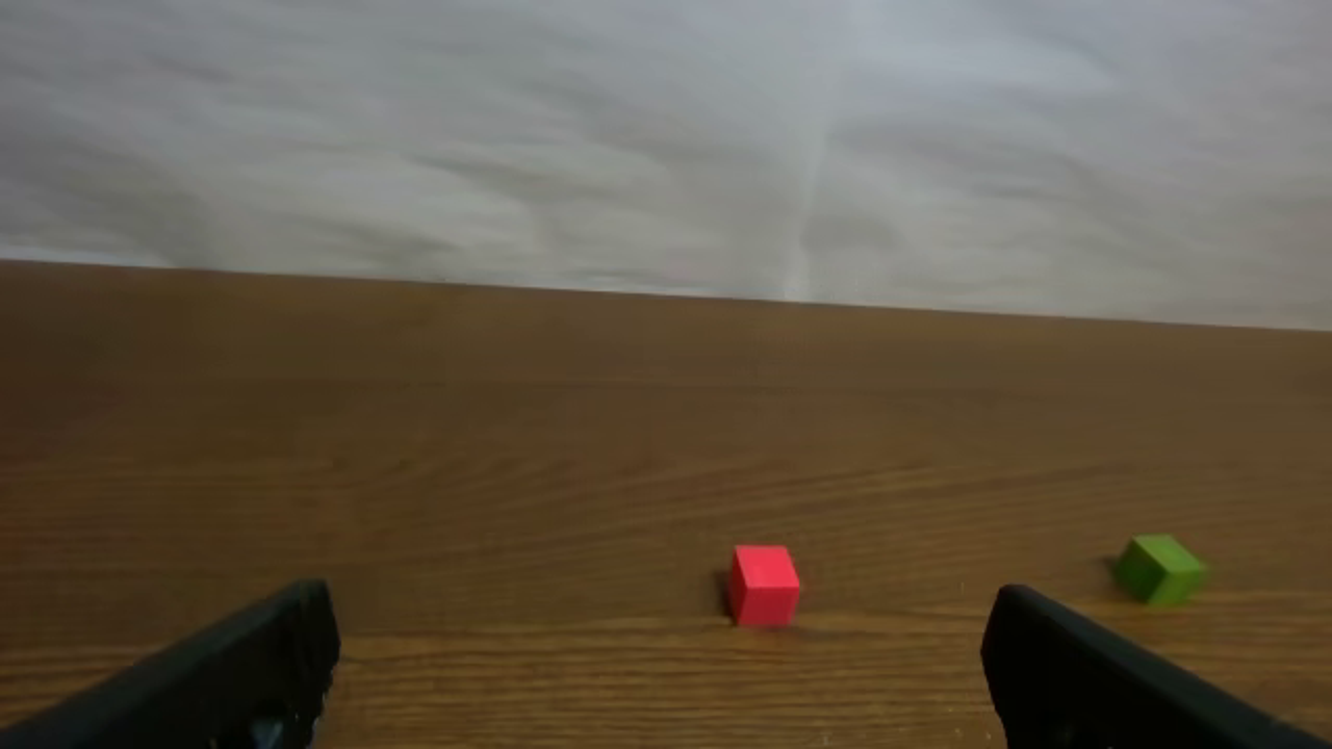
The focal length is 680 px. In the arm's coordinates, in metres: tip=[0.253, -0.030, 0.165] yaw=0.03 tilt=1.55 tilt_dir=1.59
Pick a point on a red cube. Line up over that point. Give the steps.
Red cube: at (764, 583)
Where the gripper would land: below the image
Error right in the image ≈ 0.062 m
Error up in the image ≈ 0.165 m
Image right, in the arm's axes = (cos(yaw), sin(yaw)) = (cos(0.03), sin(0.03)) = (1.000, 0.030)
Image up, in the arm's axes = (-sin(yaw), cos(yaw)) = (-0.030, 1.000)
Move = error right × image right + error up × image up = 0.062 × (1.000, 0.030) + 0.165 × (-0.030, 1.000) = (0.057, 0.167) m
Goal = tip + move = (0.253, -0.030) + (0.057, 0.167) = (0.310, 0.137) m
Length of the move = √(0.057² + 0.167²) = 0.176 m
Lined up already (within 0.02 m)? 0.176 ≥ 0.02, so no
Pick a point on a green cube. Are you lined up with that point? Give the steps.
Green cube: at (1158, 571)
Where the gripper would land: below the image
Error right in the image ≈ 0.281 m
Error up in the image ≈ 0.214 m
Image right, in the arm's axes = (cos(yaw), sin(yaw)) = (cos(0.03), sin(0.03)) = (1.000, 0.030)
Image up, in the arm's axes = (-sin(yaw), cos(yaw)) = (-0.030, 1.000)
Move = error right × image right + error up × image up = 0.281 × (1.000, 0.030) + 0.214 × (-0.030, 1.000) = (0.275, 0.222) m
Goal = tip + move = (0.253, -0.030) + (0.275, 0.222) = (0.528, 0.192) m
Length of the move = √(0.275² + 0.222²) = 0.353 m
Lined up (within 0.02 m)? 0.353 ≥ 0.02, so no
